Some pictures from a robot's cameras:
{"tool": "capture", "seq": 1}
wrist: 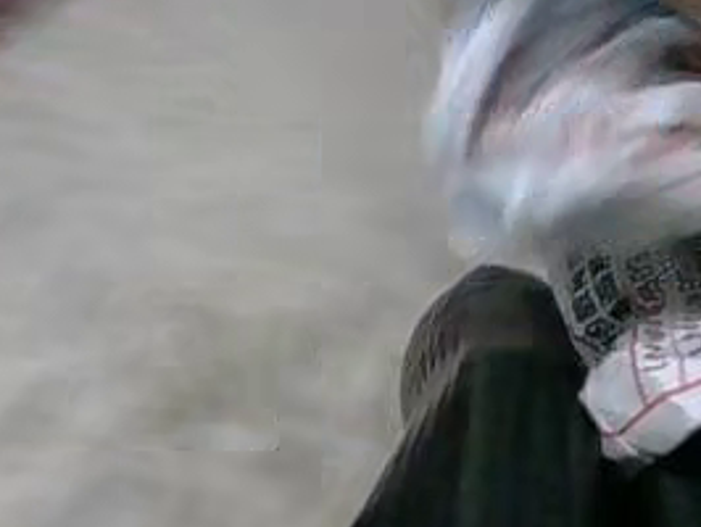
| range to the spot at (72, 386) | 26.3 inches |
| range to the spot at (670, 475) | 2.4 inches |
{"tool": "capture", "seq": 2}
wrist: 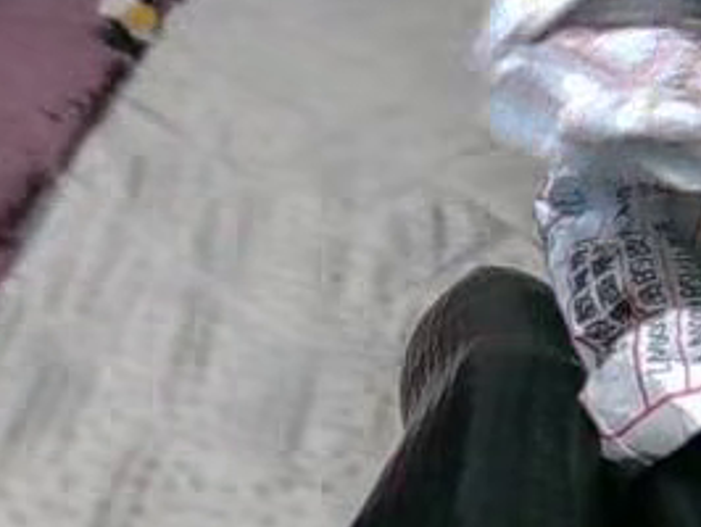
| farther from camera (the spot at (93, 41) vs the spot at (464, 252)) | the spot at (93, 41) |
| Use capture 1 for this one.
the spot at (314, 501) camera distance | 23.0 inches |
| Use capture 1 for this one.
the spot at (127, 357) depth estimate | 27.0 inches |
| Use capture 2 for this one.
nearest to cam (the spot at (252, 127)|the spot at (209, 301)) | the spot at (209, 301) |
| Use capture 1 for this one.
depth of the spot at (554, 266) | 2.8 inches |
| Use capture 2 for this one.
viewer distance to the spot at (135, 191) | 32.3 inches |
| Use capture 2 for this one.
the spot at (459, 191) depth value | 31.4 inches |
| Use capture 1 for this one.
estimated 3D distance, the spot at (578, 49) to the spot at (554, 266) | 0.8 inches |
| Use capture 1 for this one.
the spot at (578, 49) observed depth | 3.2 inches |
